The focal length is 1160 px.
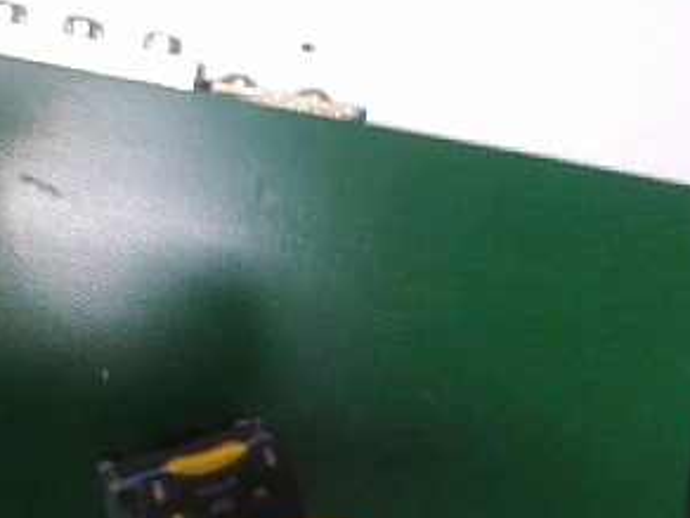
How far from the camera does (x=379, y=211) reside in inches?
8.87

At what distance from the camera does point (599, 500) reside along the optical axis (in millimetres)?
246

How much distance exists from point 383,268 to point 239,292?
0.029 m

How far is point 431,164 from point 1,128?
8.1 centimetres

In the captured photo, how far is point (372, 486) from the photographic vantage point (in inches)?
9.04

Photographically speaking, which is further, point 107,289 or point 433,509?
point 433,509

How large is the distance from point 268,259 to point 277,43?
0.085 meters

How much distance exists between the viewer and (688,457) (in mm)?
252

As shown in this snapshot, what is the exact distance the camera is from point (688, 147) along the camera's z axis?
1.062 feet

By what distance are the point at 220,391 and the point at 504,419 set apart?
0.196 feet

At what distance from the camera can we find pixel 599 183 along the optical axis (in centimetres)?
24.0

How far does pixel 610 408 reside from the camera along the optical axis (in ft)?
0.805

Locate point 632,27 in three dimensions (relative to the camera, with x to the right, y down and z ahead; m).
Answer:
(0.078, -0.063, 0.316)

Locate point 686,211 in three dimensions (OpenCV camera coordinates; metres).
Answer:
(0.072, -0.010, 0.247)

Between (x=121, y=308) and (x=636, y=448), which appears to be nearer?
(x=121, y=308)

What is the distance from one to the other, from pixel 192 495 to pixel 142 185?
0.186 feet

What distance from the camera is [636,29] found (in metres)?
0.317

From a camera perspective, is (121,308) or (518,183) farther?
(518,183)

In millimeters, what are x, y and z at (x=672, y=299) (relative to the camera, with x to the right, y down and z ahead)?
(70, 9, 248)

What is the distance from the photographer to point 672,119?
32.2cm

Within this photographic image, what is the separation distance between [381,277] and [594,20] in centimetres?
12.5
